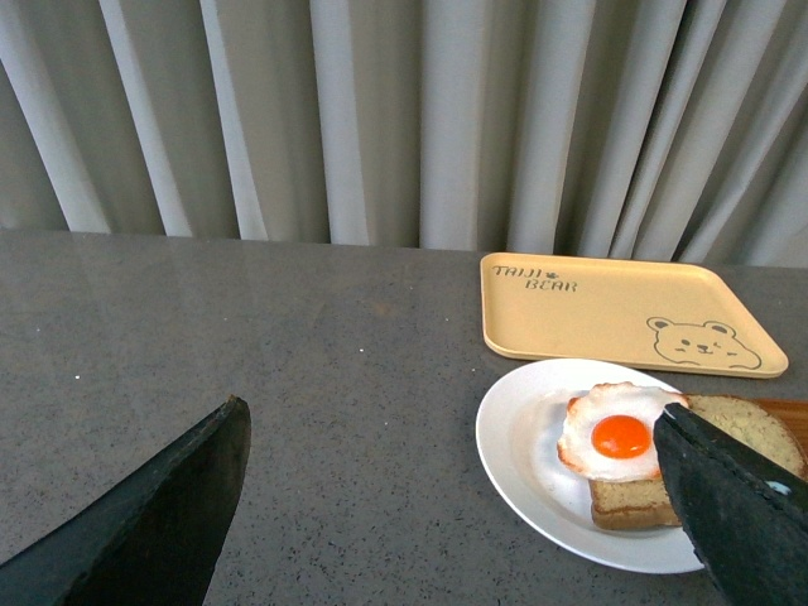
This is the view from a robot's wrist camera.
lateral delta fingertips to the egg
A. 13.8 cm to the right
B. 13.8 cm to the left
A
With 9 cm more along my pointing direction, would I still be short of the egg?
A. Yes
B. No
A
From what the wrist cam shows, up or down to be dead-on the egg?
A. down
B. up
A
